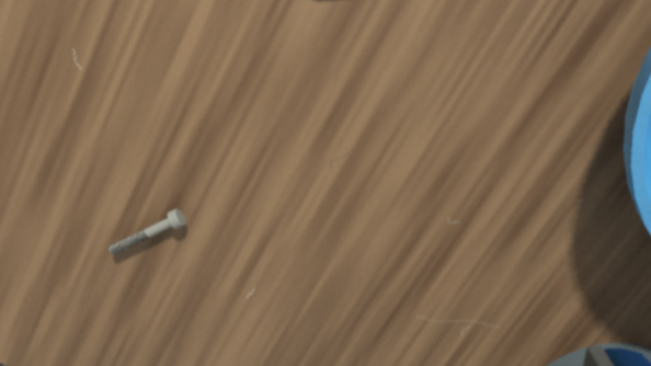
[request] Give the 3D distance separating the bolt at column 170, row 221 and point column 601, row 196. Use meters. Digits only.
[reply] 0.128
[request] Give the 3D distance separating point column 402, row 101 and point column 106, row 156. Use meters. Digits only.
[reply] 0.086
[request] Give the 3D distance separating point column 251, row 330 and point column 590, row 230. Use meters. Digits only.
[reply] 0.111
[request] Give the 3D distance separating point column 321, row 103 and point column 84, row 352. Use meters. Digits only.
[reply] 0.115
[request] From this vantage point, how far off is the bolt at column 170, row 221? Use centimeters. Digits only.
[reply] 17.6
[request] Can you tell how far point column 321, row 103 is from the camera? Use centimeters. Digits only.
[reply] 16.9
